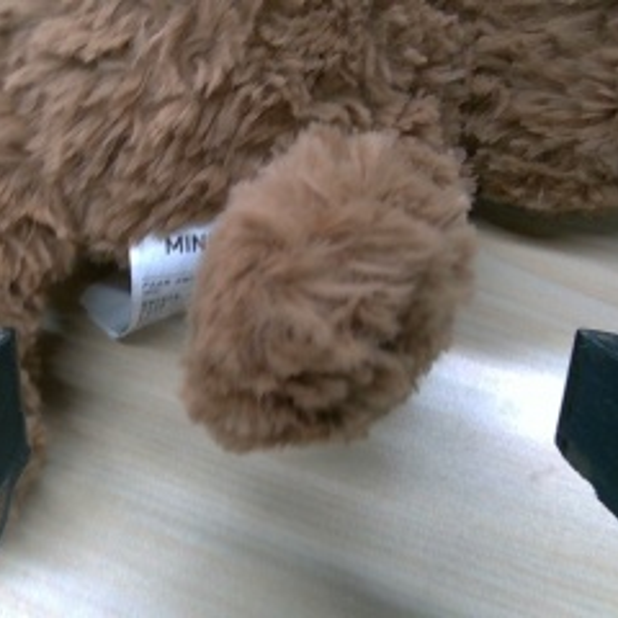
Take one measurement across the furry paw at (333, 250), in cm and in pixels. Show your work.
Physical span ≈ 5.3 cm
Endpoints: (319, 437), (343, 135)
Span in the image = sqrt((343 - 319)^2 + (437 - 135)^2) = 303 px
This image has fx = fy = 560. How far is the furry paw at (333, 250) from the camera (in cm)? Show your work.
Depth = focal length * physical span / span in the image = 560 * 5.3 / 303 = 9.8 cm
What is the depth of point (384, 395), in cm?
9.7
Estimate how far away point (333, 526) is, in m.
0.144
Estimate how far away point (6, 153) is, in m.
0.140
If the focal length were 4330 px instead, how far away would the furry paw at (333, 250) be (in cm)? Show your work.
Depth = focal length * physical span / span in the image = 4330 * 5.3 / 303 = 75.7 cm
